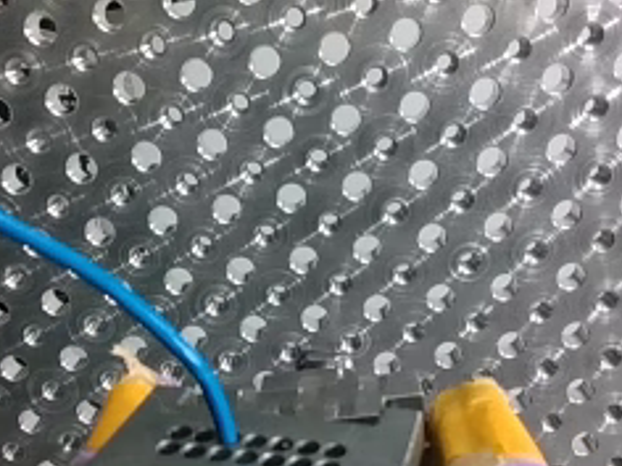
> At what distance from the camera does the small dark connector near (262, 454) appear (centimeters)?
Close to 12.3 centimeters.
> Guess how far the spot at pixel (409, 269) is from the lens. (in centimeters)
I'd say 24.8 centimeters.
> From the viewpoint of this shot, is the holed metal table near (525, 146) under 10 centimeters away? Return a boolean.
False
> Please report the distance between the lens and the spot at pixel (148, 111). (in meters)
It's roughly 0.235 meters from the lens.
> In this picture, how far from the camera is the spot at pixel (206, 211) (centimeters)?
24.3 centimeters from the camera.
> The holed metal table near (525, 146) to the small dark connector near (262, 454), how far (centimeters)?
Around 14.8 centimeters.
